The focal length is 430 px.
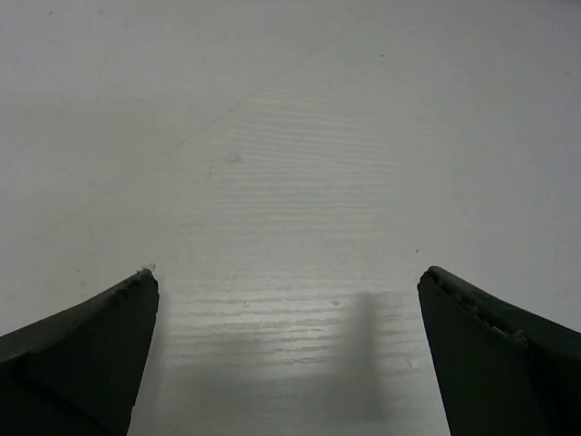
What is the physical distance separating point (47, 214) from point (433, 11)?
0.224 m

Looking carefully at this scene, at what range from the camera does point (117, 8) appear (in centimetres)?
20.1

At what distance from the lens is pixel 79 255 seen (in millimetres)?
163

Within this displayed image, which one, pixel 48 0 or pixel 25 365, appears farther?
pixel 48 0

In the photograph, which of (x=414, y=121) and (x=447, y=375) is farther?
(x=414, y=121)

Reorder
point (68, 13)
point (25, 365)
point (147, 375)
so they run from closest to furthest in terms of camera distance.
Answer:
1. point (25, 365)
2. point (147, 375)
3. point (68, 13)

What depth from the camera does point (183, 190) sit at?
0.177m

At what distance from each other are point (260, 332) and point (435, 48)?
17.6 cm

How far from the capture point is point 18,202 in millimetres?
166

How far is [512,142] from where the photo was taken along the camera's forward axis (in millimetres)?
211

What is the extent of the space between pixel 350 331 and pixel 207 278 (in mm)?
62

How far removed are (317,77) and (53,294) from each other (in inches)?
5.99

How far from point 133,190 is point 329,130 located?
0.093 meters

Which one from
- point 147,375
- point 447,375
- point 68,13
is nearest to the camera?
point 447,375

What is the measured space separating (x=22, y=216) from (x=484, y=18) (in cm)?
25.9

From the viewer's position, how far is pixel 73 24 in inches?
7.66

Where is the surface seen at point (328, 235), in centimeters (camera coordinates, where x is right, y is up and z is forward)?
(1.6, -0.8, 18.1)

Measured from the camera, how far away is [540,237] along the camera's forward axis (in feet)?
0.638

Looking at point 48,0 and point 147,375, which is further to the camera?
point 48,0

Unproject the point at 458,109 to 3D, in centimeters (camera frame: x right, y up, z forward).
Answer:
(8.7, 5.6, 21.2)

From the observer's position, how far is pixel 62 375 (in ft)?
0.276

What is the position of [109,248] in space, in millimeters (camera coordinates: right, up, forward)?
(-73, -12, 165)

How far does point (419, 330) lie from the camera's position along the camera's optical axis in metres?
0.172
